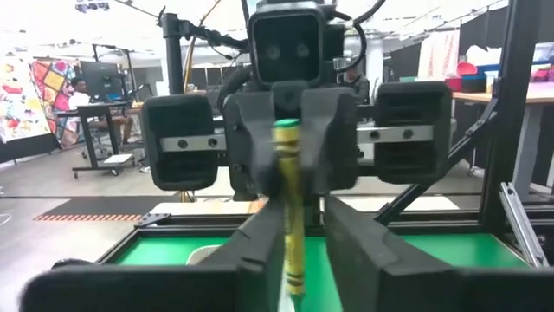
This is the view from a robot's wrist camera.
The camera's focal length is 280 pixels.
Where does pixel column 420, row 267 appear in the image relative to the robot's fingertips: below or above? below
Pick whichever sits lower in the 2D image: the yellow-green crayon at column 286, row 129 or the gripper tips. the gripper tips
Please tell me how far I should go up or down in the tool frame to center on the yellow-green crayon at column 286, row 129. up by 0.029 m
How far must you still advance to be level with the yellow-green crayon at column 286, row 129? 0.009 m
